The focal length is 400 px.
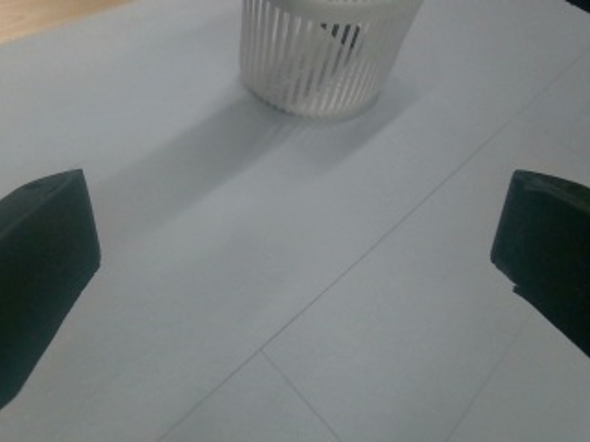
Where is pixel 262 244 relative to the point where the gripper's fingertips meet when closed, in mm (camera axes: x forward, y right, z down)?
(130, -17, 18)

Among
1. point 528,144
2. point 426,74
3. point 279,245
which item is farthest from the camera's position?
point 426,74

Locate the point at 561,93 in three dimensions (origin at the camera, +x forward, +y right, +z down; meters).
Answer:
(0.385, 0.246, -0.119)

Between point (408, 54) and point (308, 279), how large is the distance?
0.254m

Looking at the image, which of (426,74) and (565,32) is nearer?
(426,74)

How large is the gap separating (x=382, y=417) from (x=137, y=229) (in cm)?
16.5

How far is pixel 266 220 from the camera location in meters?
0.248

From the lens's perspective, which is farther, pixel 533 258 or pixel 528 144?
pixel 528 144

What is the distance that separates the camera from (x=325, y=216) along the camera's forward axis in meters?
0.258

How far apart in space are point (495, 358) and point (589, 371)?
0.184ft

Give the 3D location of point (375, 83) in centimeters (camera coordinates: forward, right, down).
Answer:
(29.8, 5.8, -10.1)

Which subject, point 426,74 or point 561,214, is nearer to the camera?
point 561,214

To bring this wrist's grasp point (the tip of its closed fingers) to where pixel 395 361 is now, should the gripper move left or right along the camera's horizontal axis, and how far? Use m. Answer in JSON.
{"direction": "right", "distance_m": 0.055}

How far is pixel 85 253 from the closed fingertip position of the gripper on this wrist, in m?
0.051

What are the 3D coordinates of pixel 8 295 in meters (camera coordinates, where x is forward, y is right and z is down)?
(0.059, -0.045, 0.012)

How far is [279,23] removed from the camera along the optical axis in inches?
9.38

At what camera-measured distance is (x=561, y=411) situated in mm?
218

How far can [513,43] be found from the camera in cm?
41.9

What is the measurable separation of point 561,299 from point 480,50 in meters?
0.391

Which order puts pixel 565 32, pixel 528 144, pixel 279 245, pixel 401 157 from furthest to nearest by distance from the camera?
pixel 565 32 → pixel 528 144 → pixel 401 157 → pixel 279 245

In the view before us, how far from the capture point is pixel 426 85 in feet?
1.159

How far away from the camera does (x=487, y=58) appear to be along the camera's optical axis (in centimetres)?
39.5

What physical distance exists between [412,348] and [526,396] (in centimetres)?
6.4

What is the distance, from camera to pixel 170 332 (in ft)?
0.656

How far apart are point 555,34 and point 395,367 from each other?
426 millimetres

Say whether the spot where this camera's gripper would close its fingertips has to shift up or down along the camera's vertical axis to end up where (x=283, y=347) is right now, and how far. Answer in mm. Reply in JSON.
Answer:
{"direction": "down", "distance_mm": 70}

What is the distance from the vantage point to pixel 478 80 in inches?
14.63
